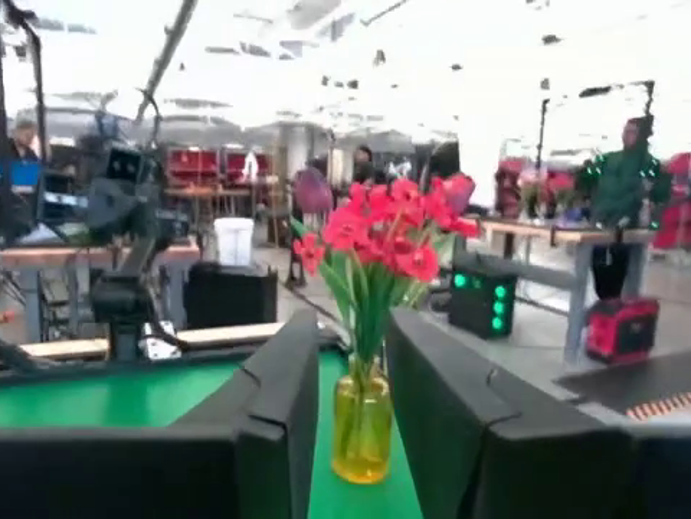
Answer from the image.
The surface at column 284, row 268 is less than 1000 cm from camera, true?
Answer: yes
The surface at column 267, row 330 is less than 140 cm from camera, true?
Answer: yes
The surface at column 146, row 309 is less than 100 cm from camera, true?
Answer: yes
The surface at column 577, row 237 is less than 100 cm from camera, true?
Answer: no
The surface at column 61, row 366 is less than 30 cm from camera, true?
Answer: no
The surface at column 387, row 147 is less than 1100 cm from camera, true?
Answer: yes
